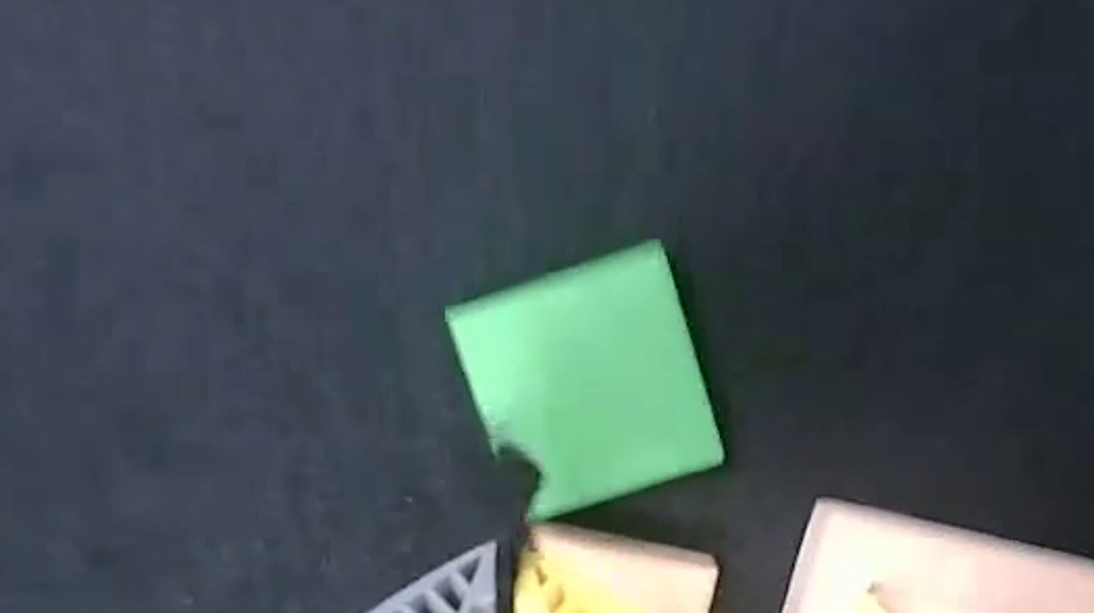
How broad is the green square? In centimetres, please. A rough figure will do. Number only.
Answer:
3
